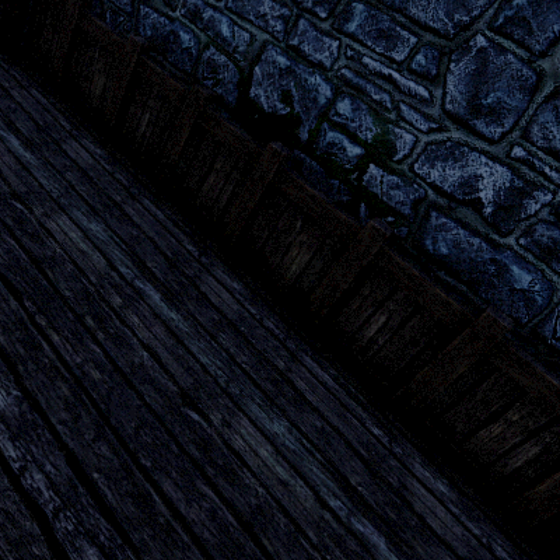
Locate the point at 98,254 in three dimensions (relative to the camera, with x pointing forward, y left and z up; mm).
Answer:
(3173, 1352, 197)

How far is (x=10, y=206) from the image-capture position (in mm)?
3032

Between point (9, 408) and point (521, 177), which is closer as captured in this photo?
point (9, 408)

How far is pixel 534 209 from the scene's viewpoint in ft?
10.3

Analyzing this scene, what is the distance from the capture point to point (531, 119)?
9.83 feet

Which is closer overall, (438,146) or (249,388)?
(249,388)

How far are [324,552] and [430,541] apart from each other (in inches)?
31.2

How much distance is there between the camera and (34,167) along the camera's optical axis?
3492 mm

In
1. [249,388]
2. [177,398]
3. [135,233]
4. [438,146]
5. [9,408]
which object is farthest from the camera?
[135,233]

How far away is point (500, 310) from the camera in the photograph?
3438 millimetres

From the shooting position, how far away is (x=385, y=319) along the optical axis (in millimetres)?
3554

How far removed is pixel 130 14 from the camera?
429 centimetres

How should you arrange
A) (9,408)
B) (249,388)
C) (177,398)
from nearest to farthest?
(9,408)
(177,398)
(249,388)

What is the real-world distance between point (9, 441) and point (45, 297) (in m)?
0.93

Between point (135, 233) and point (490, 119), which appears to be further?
point (135, 233)

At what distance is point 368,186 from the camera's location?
3623 millimetres

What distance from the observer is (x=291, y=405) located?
314 cm

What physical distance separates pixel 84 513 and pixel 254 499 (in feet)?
2.90

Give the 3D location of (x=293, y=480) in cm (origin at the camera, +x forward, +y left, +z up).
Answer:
(273, -5, -112)

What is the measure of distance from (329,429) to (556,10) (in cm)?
296

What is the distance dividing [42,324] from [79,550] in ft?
3.92

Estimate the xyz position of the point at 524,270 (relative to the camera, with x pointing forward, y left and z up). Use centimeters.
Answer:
(329, -162, 9)

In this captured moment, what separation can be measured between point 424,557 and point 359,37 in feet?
11.3
